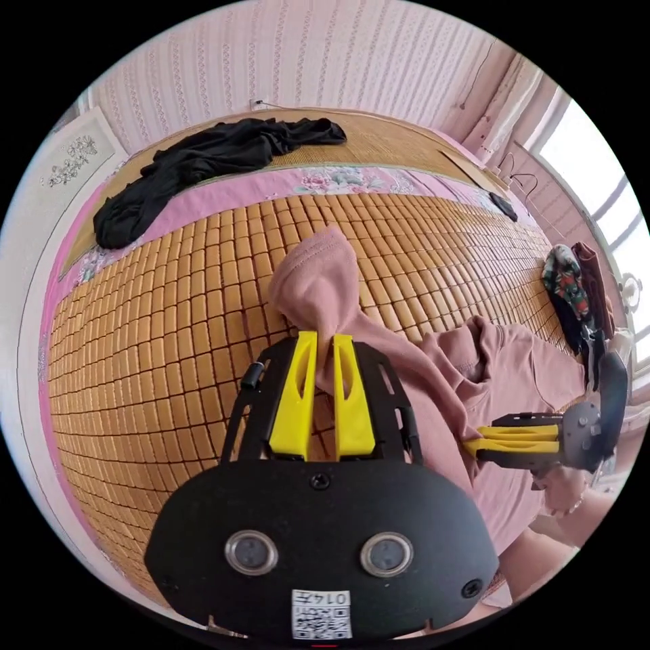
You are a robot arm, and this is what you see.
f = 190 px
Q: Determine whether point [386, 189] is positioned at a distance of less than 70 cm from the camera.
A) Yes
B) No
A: A)
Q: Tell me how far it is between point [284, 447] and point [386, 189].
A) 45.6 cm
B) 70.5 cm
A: A)
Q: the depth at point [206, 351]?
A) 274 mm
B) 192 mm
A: B)
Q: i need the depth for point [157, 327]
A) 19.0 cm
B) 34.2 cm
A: A)
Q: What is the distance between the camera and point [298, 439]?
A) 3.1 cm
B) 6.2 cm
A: B)
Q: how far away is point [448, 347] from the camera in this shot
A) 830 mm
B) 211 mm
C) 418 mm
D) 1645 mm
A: B)
